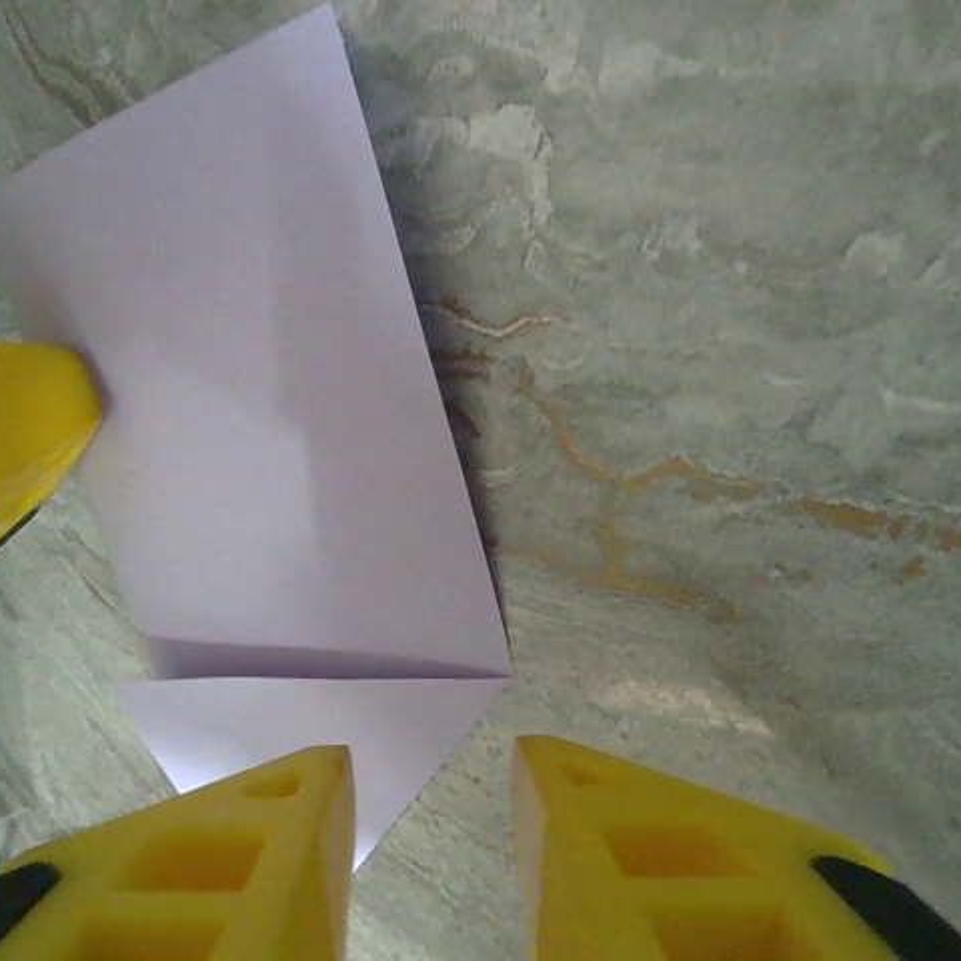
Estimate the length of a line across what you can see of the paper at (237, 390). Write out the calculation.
Actual span: about 14.7 cm
Opposite edges: (151, 97), (372, 850)
Apparent span = sqrt((372 - 151)^2 + (850 - 97)^2) = 785 px
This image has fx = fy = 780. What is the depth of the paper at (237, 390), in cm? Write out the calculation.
Distance = focal length * actual span / apparent span = 780 * 14.7 / 785 = 14.6 cm
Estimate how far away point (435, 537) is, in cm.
13.0
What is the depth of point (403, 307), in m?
0.119
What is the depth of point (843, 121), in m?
0.079
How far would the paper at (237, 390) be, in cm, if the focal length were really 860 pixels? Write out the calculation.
Distance = focal length * actual span / apparent span = 860 * 14.7 / 785 = 16.1 cm
